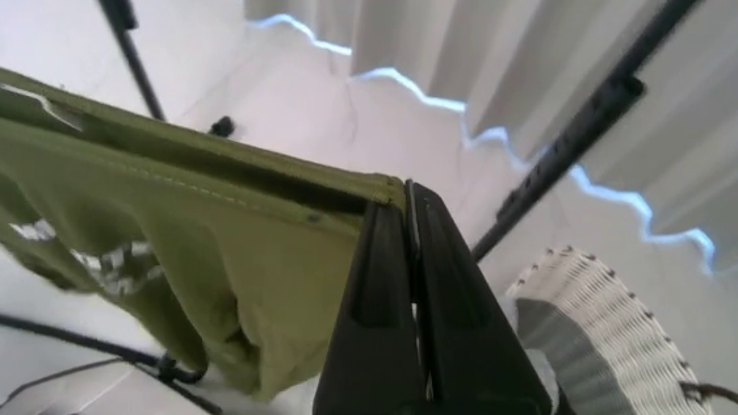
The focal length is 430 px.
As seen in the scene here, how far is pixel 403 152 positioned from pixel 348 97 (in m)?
0.256

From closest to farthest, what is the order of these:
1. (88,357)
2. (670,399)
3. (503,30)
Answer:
1. (670,399)
2. (88,357)
3. (503,30)

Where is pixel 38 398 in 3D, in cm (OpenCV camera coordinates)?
(-49.1, 28.4, 62.2)

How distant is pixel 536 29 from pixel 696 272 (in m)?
0.820

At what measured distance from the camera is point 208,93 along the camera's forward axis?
49.15 inches

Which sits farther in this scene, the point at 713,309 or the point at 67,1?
the point at 67,1

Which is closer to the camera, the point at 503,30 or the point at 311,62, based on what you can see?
the point at 503,30

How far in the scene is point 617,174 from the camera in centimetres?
119.3

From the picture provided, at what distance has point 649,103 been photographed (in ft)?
3.286

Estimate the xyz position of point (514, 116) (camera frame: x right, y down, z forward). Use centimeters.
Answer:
(41.6, -26.2, 122.1)

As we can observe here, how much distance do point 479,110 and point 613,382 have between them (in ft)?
2.588

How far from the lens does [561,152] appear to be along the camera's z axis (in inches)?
18.94

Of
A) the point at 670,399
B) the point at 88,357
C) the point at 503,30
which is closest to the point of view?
the point at 670,399

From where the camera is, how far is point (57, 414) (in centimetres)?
61.6

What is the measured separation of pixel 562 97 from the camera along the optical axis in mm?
1071

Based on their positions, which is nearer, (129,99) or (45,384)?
(45,384)

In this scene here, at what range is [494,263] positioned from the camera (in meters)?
1.109

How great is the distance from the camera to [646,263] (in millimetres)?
1175

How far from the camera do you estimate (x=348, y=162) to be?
1.197 metres

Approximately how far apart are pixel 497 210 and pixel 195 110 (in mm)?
902

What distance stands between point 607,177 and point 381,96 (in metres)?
0.710

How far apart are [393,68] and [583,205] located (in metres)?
0.716

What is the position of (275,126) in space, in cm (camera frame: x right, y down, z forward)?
(-27.1, -23.3, 122.6)
